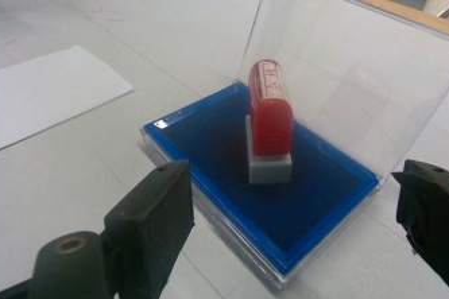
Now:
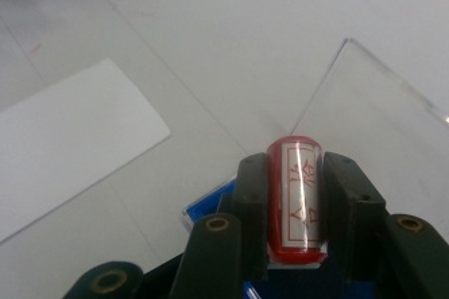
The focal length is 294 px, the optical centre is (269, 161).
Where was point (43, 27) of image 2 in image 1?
[20, 29]
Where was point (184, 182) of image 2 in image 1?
[143, 119]
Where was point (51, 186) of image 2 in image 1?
[11, 128]
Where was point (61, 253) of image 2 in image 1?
[13, 175]
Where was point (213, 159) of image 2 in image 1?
[171, 103]
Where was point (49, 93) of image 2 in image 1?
[18, 68]
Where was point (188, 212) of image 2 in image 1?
[144, 125]
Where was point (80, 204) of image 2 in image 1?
[39, 138]
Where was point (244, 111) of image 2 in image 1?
[200, 72]
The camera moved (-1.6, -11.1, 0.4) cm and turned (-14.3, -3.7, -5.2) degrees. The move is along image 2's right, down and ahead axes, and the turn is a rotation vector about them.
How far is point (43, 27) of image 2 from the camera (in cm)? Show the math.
Match in image 1: (20, 29)
Lens distortion: small
With the camera's turn undone = (20, 29) rotated by (14.3, 3.7, 5.2) degrees = (30, -87)
Disparity in y = -87 - 27 = -114 px
Pixels from centre = -87 - 161 = -248 px
Depth = (focal length × move down - pixels from centre × move ahead) / disparity = (294 × (-11.1) - (-248) × 0.4) / (-114) = (-3263.4 - (-99.2)) / (-114) = -3164.2 / (-114) = 27.8 cm
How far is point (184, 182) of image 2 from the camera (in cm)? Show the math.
Match in image 1: (143, 119)
Lens distortion: small
With the camera's turn undone = (143, 119) rotated by (14.3, 3.7, 5.2) degrees = (164, 31)
Disparity in y = 31 - 182 = -151 px
Pixels from centre = 31 - 161 = -130 px
Depth = (focal length × move down - pixels from centre × move ahead) / disparity = (294 × (-11.1) - (-130) × 0.4) / (-151) = (-3263.4 - (-52)) / (-151) = -3211.4 / (-151) = 21.3 cm
